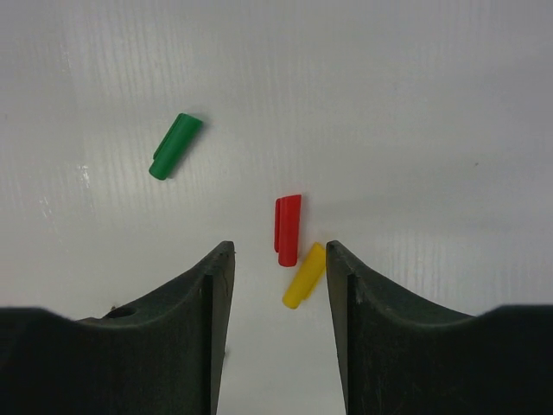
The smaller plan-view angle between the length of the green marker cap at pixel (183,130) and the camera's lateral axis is 53 deg.
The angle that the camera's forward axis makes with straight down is 12 deg.
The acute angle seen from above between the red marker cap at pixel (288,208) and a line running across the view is 87 deg.
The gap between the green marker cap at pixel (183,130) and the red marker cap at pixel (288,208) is 0.057 metres.
